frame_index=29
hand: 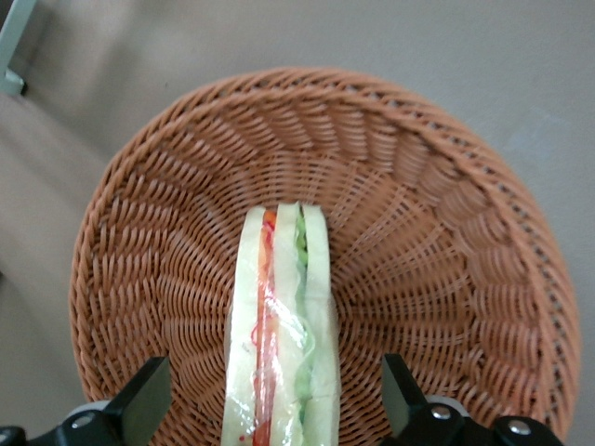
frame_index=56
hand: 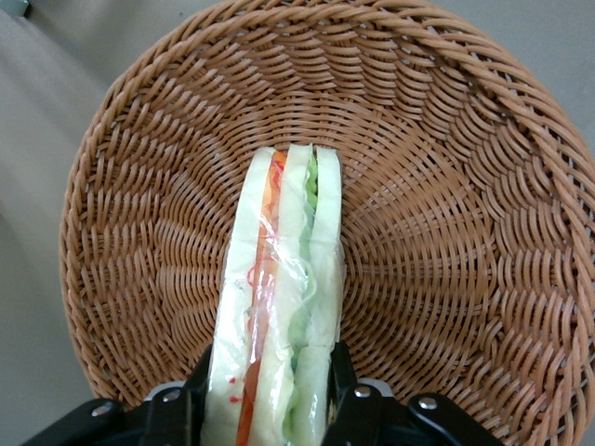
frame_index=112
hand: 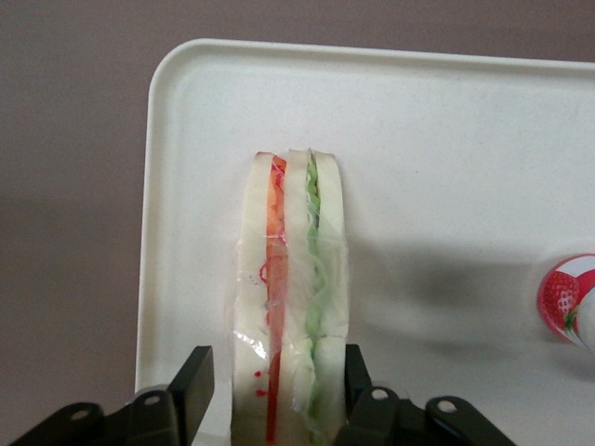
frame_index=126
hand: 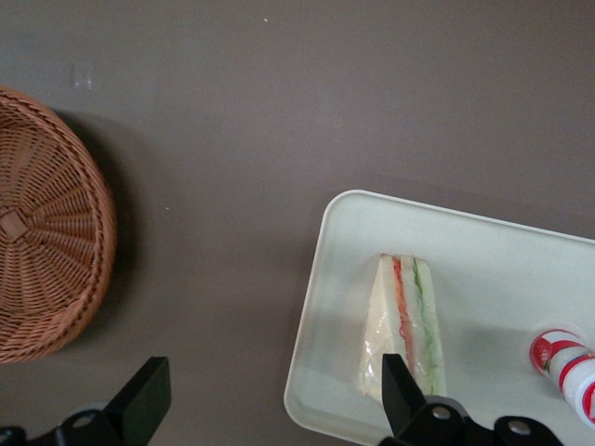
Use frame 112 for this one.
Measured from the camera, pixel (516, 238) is 0.198 m away.
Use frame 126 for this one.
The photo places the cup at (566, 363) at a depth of 0.296 m.
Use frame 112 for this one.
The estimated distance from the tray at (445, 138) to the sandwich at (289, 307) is 0.132 m.
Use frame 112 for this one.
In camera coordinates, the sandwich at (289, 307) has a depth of 0.133 m.
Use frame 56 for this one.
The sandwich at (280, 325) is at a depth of 0.135 m.
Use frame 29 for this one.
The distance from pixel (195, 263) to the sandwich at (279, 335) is 0.115 m.
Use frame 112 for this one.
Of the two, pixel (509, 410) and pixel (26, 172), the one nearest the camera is pixel (509, 410).
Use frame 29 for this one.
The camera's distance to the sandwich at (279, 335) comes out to 0.170 m.
